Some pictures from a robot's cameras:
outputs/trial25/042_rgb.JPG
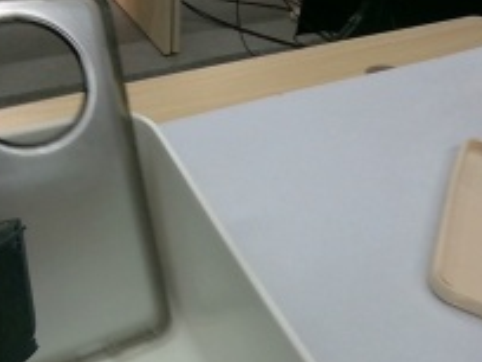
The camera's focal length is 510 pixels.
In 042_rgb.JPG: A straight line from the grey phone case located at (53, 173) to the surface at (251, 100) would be 0.280 m long.
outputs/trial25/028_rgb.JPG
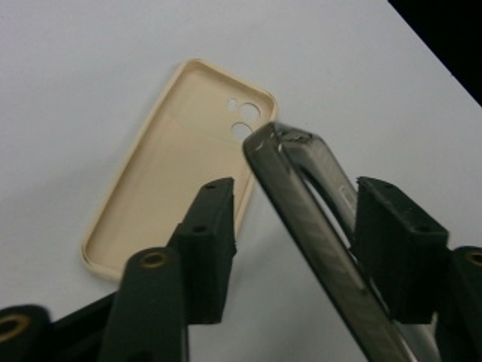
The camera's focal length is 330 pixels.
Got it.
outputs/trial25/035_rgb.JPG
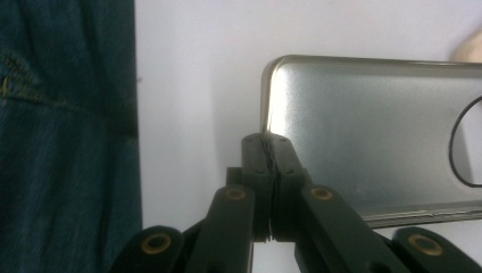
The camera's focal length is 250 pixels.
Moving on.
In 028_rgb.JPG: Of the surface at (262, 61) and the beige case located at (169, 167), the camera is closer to the beige case located at (169, 167).
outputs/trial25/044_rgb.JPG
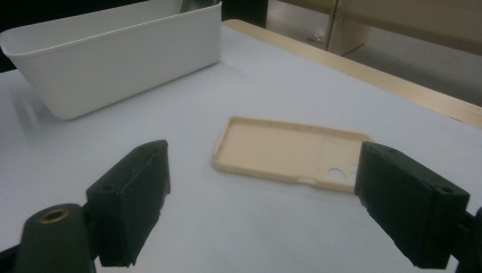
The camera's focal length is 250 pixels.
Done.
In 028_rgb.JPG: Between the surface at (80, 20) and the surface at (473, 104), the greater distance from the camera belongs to the surface at (473, 104).
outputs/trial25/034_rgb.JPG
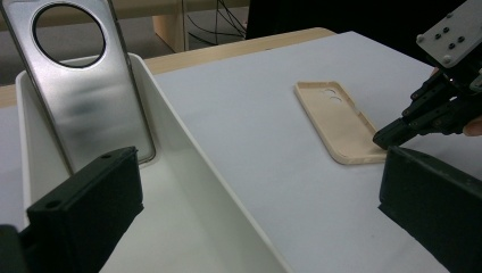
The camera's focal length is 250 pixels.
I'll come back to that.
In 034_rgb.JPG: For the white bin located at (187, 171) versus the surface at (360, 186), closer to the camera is the white bin located at (187, 171).
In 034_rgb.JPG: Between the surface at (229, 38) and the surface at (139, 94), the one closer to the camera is the surface at (139, 94).
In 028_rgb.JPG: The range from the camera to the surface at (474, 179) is 0.312 m.
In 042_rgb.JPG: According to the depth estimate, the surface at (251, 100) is 0.478 m from the camera.
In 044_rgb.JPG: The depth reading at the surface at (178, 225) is 0.213 m.
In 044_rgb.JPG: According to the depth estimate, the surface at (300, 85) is 0.375 m from the camera.
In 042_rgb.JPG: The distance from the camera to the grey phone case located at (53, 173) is 0.223 m.
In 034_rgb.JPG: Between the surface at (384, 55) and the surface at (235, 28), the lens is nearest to the surface at (384, 55).
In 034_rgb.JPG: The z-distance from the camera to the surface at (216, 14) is 2.205 m.
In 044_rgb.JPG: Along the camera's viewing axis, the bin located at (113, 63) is 0.309 m out.
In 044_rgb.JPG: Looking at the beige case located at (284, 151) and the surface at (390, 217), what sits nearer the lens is the surface at (390, 217).
